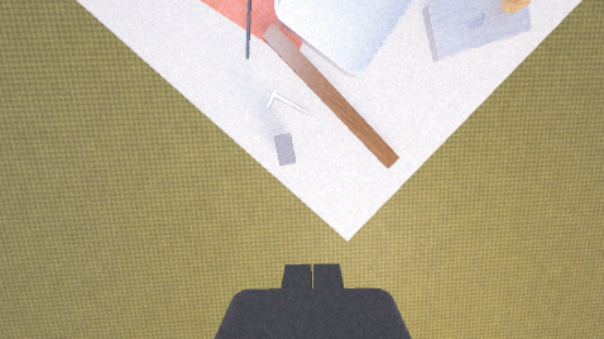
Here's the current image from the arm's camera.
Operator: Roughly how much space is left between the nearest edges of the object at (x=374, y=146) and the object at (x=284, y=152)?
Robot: 2.3 in
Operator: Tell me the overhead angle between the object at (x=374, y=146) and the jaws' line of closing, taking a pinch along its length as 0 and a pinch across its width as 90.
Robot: 45°
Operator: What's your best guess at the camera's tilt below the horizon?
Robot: 83°
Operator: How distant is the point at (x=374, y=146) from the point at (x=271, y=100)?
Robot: 5.9 in
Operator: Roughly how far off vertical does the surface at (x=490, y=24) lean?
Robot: 89°
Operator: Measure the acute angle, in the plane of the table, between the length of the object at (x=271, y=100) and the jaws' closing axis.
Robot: 27°
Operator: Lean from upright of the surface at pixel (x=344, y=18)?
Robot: 90°
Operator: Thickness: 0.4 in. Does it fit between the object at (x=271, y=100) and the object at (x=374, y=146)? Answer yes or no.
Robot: yes
